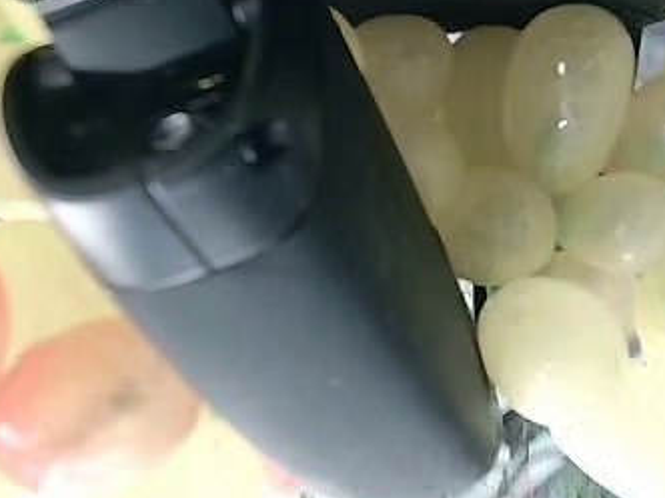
(1) what is distance of point (169, 45) to the camera
(Unit: mm) Just the number.
Solution: 55
(2) Distance of point (75, 427) relative to point (419, 255) (mm)? Just the number.
Solution: 47
(3) Would point (255, 447) be more than 49 millimetres from the camera in this shot? Answer yes or no.
Solution: yes
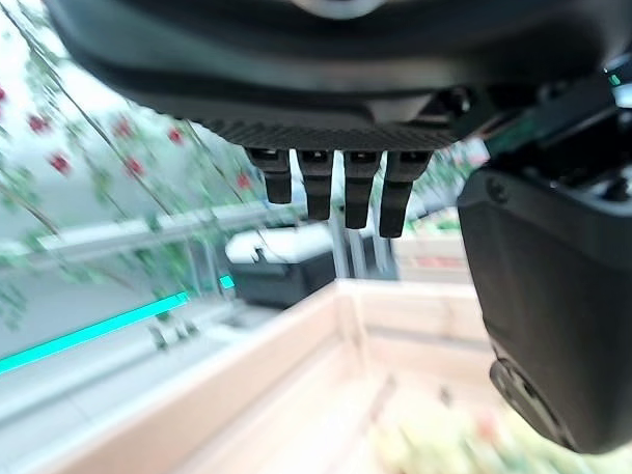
(4) what is distance of point (356, 134) to the camera
(Unit: mm) Just the number.
Solution: 67
(5) Distance of point (423, 127) relative to point (476, 417) (mm)? Just the number.
Solution: 259
(6) Would point (519, 389) be more than 50 millimetres from the camera in this shot? Answer yes or no.
Solution: yes
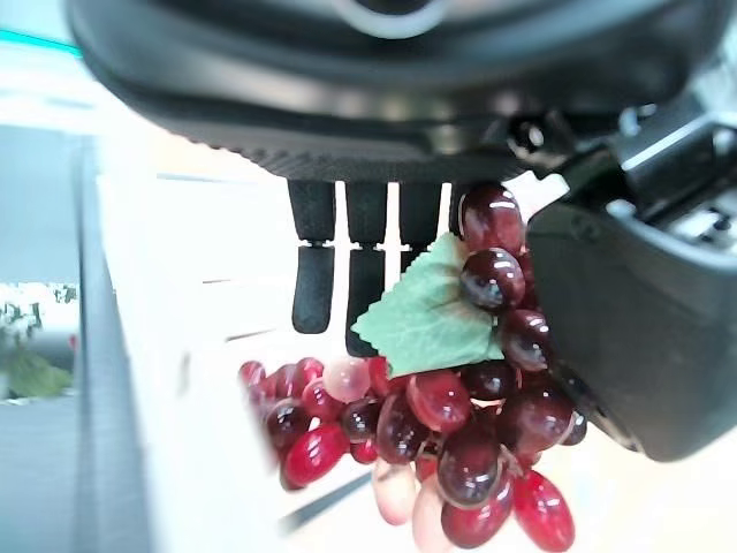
(7) what is distance of point (309, 322) to the camera
(Unit: mm) Just the number.
Solution: 121
(8) Distance of point (309, 322) relative to point (565, 222) (mm)? Just the number.
Solution: 87
(9) Would point (145, 472) be more than 240 millimetres from the camera in this shot? Answer yes or no.
Solution: no
